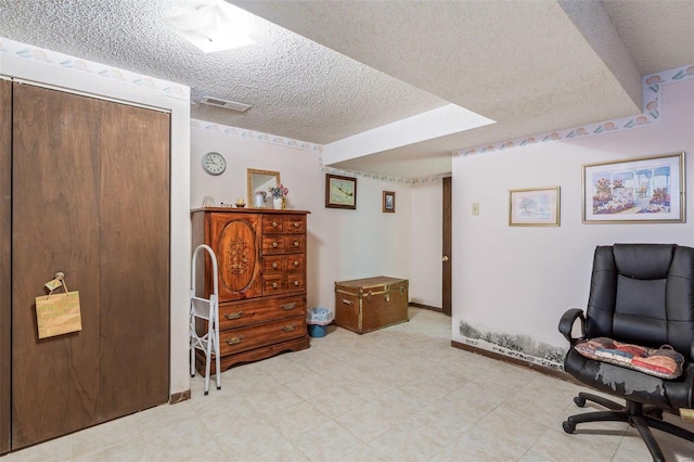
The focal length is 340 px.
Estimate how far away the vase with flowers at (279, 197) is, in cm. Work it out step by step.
Endpoints: (280, 183), (280, 208)
Actual size ≈ 27.4 cm
Apparent size = 208 - 183 = 25 px
Depth = focal length * actual size / apparent size = 340 * 27.4 / 25 = 372.6 cm
